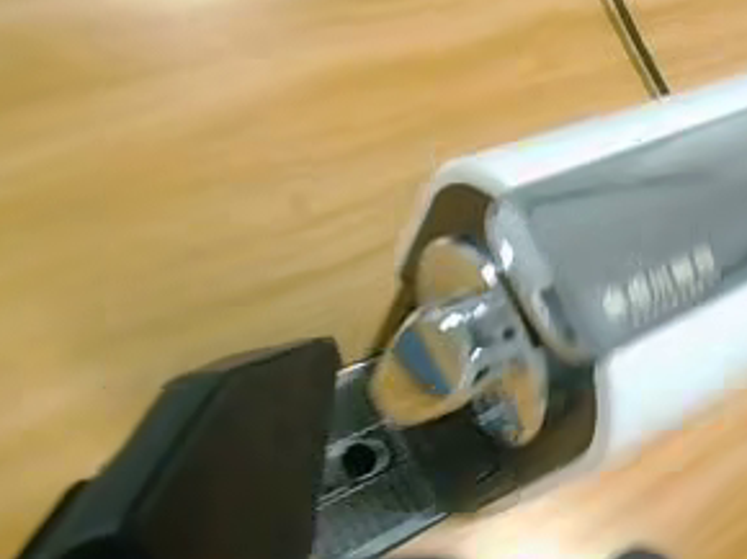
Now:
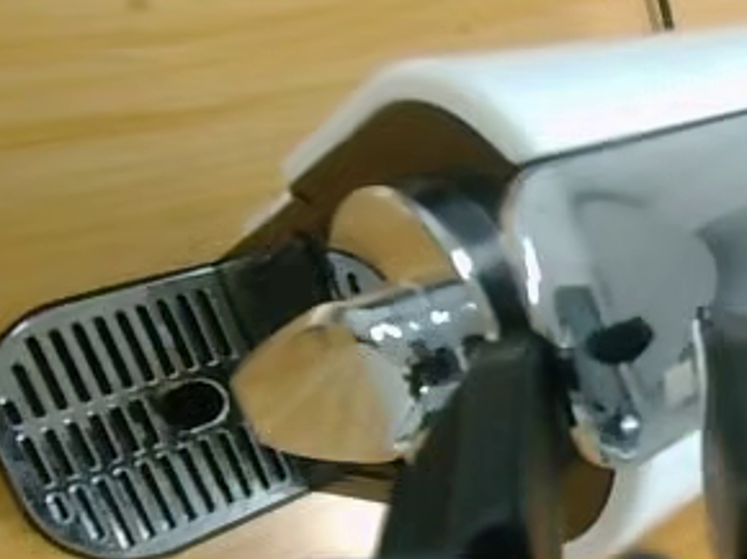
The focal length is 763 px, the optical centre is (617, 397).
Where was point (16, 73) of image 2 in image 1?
[227, 261]
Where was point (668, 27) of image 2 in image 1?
hidden
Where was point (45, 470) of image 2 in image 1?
hidden
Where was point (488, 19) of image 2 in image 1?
hidden
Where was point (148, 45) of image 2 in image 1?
[306, 227]
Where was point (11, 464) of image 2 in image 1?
hidden
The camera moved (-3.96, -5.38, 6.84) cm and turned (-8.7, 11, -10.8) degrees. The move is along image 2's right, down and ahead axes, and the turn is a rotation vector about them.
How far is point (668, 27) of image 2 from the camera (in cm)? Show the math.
Same point in image 1: hidden, so can't triangulate
Depth ≈ 43.5 cm
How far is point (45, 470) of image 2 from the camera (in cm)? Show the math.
Same point in image 1: hidden, so can't triangulate
Depth ≈ 22.4 cm
